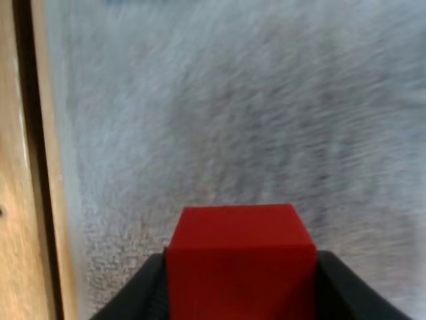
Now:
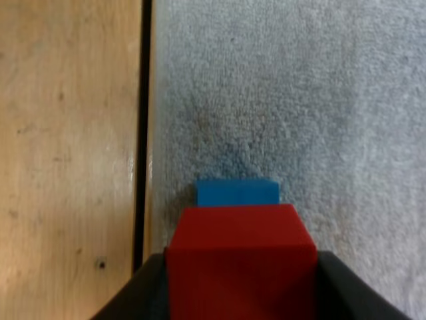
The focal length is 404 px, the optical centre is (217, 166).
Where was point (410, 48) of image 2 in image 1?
out of view
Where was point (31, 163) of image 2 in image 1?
out of view
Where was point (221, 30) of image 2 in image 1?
out of view
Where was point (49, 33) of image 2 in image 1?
out of view
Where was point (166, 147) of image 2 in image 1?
out of view
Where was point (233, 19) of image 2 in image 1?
out of view
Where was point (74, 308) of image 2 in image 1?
out of view
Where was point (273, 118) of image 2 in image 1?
out of view
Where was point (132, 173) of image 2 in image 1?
out of view
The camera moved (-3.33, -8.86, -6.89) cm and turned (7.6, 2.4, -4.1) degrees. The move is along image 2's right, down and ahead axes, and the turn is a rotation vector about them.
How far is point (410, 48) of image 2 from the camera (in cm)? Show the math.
Same point in image 1: out of view, so can't triangulate
Depth by eye ~ 23.8 cm
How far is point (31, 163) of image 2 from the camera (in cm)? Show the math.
Same point in image 1: out of view, so can't triangulate
Depth by eye ~ 21.9 cm
